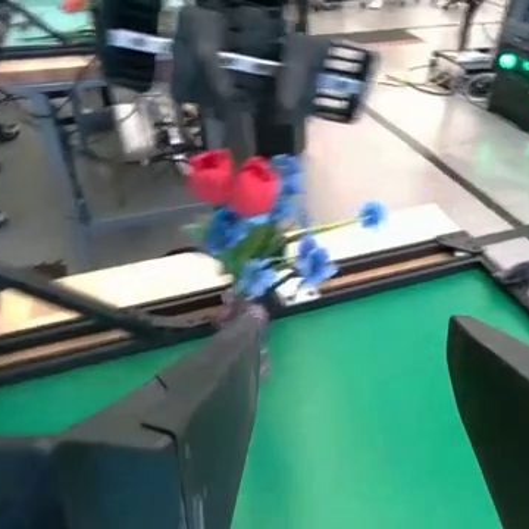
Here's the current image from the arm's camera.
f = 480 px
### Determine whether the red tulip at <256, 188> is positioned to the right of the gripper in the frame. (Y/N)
N

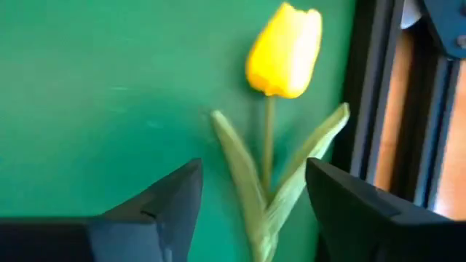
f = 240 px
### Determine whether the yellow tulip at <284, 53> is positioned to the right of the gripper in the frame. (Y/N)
Y

